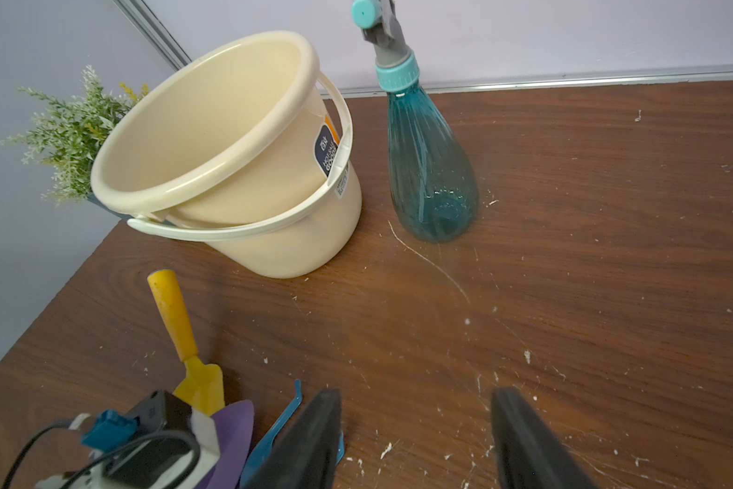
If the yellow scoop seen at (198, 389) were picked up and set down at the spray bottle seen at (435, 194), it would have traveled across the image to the right.
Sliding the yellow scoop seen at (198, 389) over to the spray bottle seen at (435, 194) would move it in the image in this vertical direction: up.
